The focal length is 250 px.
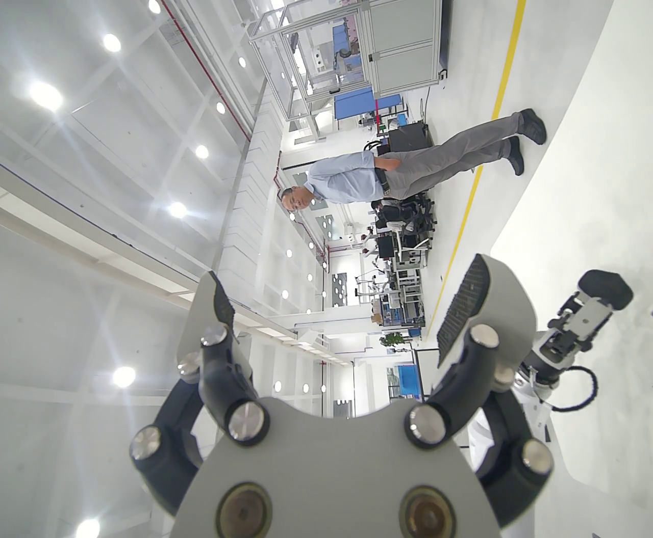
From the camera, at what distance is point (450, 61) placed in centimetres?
263.7

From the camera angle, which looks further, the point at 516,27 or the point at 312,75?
the point at 312,75

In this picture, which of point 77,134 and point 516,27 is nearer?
point 516,27

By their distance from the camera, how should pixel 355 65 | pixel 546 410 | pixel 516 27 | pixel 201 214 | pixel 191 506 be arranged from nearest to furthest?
pixel 191 506 < pixel 546 410 < pixel 516 27 < pixel 355 65 < pixel 201 214

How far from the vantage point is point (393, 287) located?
5.896 metres

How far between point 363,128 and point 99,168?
472.6 centimetres

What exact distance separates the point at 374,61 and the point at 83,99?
10.866 feet

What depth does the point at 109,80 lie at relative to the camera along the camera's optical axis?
2672mm

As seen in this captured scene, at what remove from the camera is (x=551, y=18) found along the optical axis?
1.119 metres

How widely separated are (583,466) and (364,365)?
20.828 ft

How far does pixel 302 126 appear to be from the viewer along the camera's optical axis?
5.548 meters

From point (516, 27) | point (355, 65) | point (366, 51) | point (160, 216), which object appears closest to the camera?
point (516, 27)

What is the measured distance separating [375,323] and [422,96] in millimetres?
4354

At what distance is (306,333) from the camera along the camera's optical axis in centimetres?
527.0

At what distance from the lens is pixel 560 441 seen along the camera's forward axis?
52.7 cm

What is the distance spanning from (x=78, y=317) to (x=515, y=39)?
14.000ft

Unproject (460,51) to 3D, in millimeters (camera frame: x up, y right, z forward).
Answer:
(2035, 1263, 2310)

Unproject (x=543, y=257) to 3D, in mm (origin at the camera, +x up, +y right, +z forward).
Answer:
(-3, 459, 521)

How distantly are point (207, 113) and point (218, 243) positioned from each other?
2306 millimetres

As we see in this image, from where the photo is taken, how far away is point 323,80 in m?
2.961

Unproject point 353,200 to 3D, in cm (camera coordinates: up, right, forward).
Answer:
(38.4, 14.9, 168.0)

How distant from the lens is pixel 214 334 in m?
0.084

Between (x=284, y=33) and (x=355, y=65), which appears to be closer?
(x=284, y=33)
